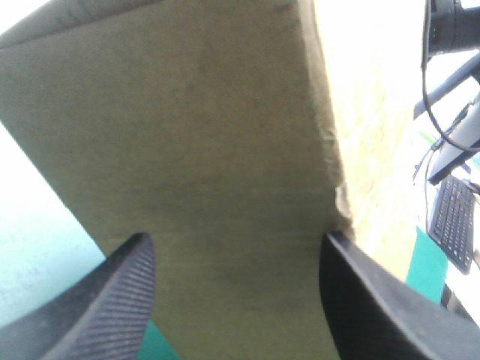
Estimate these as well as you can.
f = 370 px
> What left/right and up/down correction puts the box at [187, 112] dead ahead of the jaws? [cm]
Left: 1.6 cm, up: 4.7 cm
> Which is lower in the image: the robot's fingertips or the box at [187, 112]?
The robot's fingertips
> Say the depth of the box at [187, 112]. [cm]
~10.8 cm
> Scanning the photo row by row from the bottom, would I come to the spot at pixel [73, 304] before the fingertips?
Yes
